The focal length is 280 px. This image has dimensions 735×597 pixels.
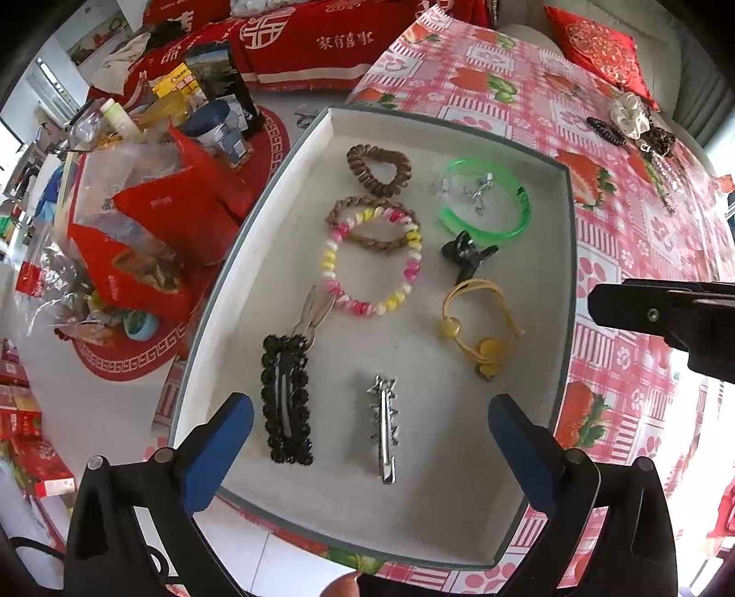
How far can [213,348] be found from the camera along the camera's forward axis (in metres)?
0.161

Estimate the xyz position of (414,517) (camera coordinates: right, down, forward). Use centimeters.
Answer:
(2.7, 12.6, 14.1)

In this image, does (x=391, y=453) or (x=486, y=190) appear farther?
(x=486, y=190)

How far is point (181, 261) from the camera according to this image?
1.259 ft

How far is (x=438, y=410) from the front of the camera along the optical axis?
0.519 feet

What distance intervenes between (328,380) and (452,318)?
0.274ft

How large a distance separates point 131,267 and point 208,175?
17.2 centimetres

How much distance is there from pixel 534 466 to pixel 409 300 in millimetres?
124

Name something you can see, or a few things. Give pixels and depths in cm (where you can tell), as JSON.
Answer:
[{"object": "green bangle", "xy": [487, 206]}, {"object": "black beaded clip", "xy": [285, 399], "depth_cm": 15.3}, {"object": "yellow hair tie", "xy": [478, 328]}, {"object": "brown coil tie", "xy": [377, 165]}, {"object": "pink-yellow coil bracelet", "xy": [372, 262]}, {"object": "silver star hair clip", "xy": [385, 429], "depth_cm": 15.2}]

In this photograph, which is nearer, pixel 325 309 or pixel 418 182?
pixel 325 309

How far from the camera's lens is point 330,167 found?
0.210 meters

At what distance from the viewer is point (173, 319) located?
37.8 centimetres

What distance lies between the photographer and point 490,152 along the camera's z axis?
0.619 ft

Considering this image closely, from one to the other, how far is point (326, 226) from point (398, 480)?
17.5cm

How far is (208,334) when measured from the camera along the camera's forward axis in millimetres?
153

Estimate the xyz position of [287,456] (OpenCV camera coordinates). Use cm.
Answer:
(-5.1, 8.7, 15.2)

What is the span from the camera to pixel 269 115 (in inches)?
20.65

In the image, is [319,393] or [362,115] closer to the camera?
[319,393]
